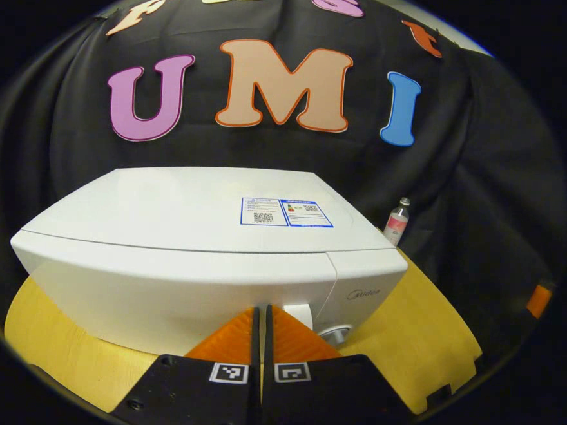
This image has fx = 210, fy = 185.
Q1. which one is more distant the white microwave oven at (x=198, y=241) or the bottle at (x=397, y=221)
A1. The bottle lies farther out.

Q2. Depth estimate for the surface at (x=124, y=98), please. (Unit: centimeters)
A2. Close to 38.0 cm.

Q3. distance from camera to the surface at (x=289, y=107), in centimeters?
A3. I'd say 46.2 cm.

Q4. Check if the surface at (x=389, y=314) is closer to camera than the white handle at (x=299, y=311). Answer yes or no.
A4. No

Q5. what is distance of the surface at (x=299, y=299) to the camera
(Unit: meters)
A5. Somewhere near 0.129 m.

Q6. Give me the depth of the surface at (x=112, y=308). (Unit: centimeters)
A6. It's 11.0 cm away.

